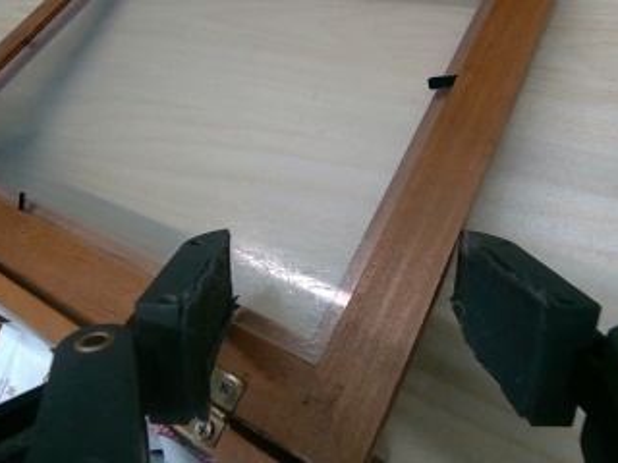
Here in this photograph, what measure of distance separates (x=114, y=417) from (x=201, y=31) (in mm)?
215

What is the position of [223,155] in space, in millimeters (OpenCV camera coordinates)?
(-38, -34, 185)

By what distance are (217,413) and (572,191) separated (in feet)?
0.40

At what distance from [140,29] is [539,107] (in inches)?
8.36

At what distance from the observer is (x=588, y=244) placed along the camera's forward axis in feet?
0.41

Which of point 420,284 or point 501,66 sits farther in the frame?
point 501,66

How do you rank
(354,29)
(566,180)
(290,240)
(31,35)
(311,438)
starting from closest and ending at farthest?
1. (311,438)
2. (566,180)
3. (290,240)
4. (354,29)
5. (31,35)

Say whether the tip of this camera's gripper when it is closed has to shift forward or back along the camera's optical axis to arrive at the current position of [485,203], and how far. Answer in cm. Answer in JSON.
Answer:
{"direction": "forward", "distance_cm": 2.8}

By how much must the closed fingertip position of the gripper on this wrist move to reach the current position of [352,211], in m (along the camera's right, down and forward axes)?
(0.008, -0.014, 0.043)

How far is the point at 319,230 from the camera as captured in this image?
157mm

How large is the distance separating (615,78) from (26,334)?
0.21m

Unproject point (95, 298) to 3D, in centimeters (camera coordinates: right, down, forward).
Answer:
(-6.1, 1.9, 11.9)

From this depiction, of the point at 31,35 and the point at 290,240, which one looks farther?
the point at 31,35

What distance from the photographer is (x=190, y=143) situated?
195mm

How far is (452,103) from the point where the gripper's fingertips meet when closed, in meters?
0.06

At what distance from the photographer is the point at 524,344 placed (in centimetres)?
7.2

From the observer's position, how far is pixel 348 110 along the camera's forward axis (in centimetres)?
17.1

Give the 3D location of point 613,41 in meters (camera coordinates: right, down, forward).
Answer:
(0.105, -0.066, 0.144)

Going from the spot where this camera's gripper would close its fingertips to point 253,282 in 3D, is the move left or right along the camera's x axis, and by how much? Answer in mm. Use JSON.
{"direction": "left", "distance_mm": 29}

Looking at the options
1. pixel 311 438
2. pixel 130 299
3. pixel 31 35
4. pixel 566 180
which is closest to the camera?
pixel 311 438

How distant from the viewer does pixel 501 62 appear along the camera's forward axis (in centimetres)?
12.3

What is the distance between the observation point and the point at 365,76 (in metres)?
0.17

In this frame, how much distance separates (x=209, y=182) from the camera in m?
0.18

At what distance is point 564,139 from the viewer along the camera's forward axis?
13.9 centimetres

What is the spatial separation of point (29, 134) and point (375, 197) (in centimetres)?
21.0

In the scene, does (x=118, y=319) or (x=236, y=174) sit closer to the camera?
(x=118, y=319)
